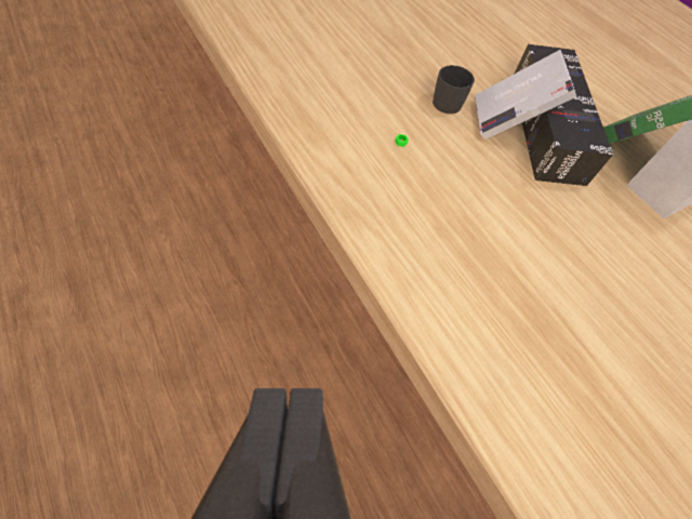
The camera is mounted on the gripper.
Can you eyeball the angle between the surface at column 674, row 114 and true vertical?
roughly 0°

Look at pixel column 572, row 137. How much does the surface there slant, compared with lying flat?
roughly 0°

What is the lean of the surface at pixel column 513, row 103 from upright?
roughly 46°

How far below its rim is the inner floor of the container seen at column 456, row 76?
roughly 2.1 cm

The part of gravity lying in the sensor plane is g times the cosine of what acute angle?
roughly 58°

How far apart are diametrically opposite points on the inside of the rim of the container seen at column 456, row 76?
roughly 2.9 cm

